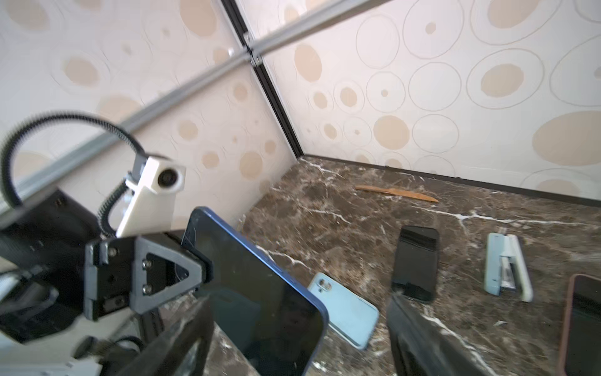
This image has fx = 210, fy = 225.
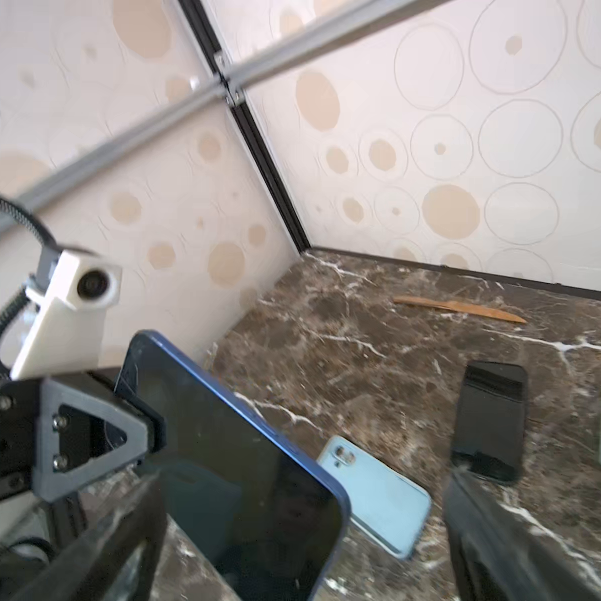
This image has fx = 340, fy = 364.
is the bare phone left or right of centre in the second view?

right

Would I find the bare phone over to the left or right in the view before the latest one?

right

